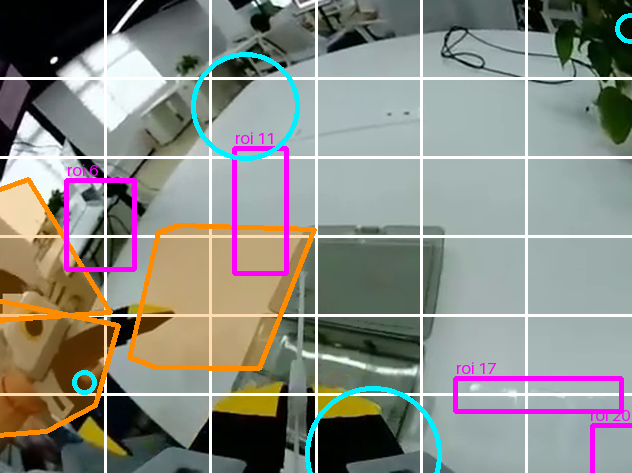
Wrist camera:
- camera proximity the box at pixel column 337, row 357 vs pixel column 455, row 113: the box at pixel column 337, row 357
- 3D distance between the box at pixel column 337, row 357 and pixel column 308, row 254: 12.1 centimetres
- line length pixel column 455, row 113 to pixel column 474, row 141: 8.9 centimetres
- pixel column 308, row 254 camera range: 32.3 centimetres
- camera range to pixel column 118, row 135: 375.9 centimetres
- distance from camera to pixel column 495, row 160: 31.8 centimetres
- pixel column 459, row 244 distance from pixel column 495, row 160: 15.1 centimetres
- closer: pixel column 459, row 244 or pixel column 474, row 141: pixel column 459, row 244
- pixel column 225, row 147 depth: 72.3 centimetres
